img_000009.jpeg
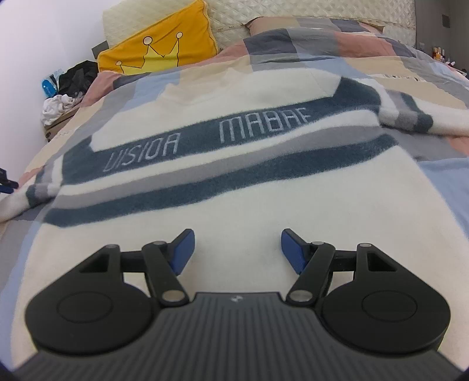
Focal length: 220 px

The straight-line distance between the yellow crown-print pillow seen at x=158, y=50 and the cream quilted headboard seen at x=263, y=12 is 51.8 cm.
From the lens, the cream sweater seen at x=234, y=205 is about 20.0 cm away.
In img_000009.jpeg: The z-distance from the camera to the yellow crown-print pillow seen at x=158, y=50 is 78.9 cm.
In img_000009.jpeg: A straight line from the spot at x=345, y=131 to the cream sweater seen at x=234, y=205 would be 16.8 cm long.
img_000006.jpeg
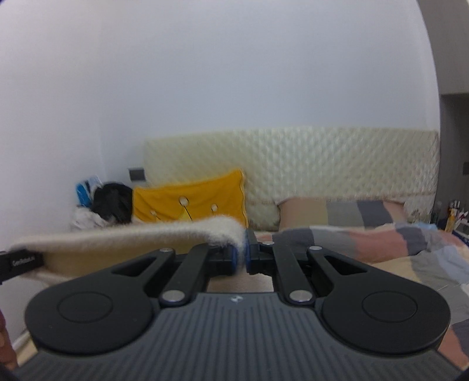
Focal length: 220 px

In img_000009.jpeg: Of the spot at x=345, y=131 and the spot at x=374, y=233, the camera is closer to the spot at x=374, y=233.
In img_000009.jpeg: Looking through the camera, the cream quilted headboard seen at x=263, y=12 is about 78.9 cm away.
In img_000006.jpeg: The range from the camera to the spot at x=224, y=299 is 5.6 cm.
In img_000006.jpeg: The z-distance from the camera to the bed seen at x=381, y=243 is 63.2 cm.
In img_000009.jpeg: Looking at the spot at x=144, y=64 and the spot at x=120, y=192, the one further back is the spot at x=144, y=64.
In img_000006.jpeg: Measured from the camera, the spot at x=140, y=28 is 102.5 cm away.
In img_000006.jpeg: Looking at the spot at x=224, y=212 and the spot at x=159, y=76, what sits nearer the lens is the spot at x=224, y=212.
